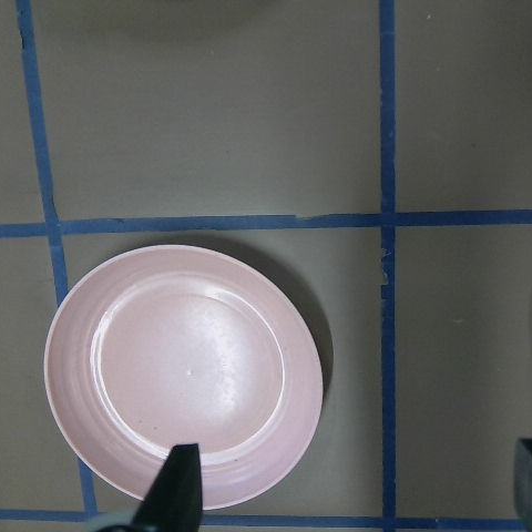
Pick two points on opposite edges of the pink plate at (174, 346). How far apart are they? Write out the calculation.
Actual span ≈ 20.4 cm
Opposite edges: (46, 354), (322, 395)
Span in the image = √((322 − 46)² + (395 − 354)²) = 279 px
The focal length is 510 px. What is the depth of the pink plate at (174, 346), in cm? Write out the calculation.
Depth = focal length × actual span ÷ span in the image = 510 × 20.4 ÷ 279 = 37.3 cm
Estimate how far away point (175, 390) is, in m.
0.396
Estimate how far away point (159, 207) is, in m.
0.372
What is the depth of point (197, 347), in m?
0.388
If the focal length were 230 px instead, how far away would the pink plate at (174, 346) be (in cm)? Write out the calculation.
Depth = focal length × actual span ÷ span in the image = 230 × 20.4 ÷ 279 = 16.8 cm
